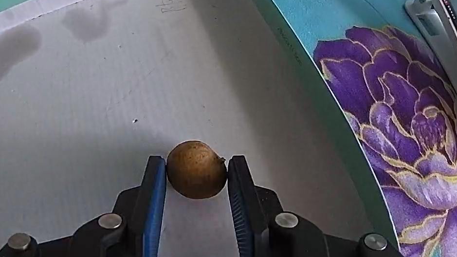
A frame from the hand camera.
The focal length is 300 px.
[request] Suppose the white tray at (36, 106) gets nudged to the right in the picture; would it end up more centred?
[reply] yes
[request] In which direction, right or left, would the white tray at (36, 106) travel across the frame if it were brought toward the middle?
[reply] right
